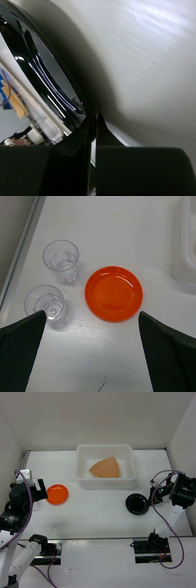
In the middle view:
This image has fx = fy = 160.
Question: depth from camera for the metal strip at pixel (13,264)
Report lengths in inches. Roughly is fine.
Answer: Close to 18 in.

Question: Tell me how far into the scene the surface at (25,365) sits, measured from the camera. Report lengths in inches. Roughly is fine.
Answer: Its depth is about 4 in.

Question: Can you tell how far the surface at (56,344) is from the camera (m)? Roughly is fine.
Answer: I'd say 0.39 m.

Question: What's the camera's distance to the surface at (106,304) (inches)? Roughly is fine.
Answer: Estimated at 16 in.

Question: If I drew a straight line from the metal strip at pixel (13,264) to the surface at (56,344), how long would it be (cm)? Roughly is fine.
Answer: It comes to 26 cm.

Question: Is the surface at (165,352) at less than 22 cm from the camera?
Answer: Yes.

